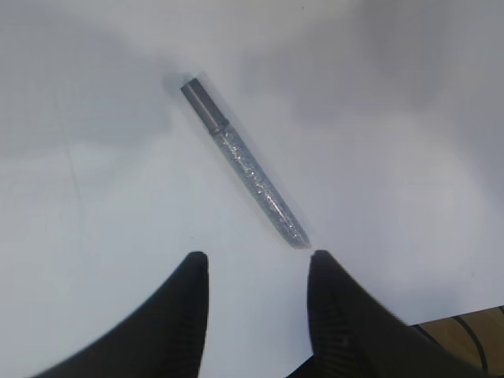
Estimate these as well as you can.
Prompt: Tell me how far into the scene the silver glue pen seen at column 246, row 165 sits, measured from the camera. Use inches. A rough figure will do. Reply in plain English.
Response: The silver glue pen seen at column 246, row 165 is at a depth of 9 in.

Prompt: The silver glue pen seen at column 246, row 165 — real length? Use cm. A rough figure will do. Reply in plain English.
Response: Based on the photo, the length of the silver glue pen seen at column 246, row 165 is estimated at 13 cm.

